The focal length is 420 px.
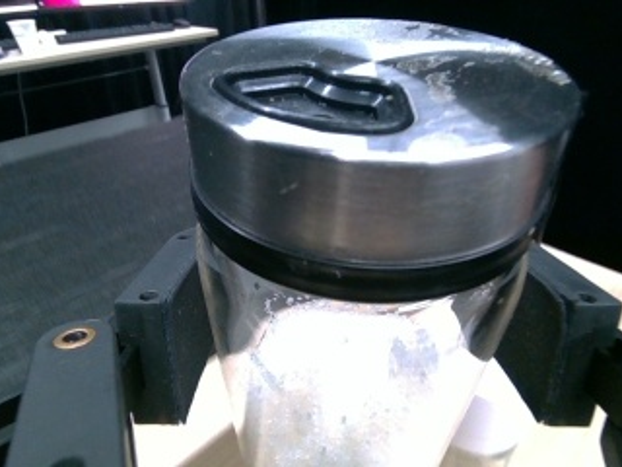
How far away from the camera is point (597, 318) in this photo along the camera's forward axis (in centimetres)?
6.9

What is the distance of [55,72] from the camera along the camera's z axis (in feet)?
5.538

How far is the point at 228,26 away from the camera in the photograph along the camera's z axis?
215.0 cm

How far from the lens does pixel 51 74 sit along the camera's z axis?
5.524ft

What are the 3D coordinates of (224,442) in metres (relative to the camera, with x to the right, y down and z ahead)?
(-0.059, 0.142, 0.285)

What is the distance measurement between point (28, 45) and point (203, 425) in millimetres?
1729

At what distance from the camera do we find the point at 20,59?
1368mm

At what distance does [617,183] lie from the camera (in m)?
0.698

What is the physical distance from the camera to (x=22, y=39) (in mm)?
1537

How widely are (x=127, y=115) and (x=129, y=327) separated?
2001mm

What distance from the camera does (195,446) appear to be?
283mm

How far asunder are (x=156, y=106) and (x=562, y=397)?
207.3 centimetres

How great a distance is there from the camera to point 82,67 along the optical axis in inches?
68.42

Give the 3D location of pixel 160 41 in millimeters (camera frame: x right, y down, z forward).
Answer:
(-564, -716, 1570)

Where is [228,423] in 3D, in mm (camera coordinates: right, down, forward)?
(-59, 134, 298)
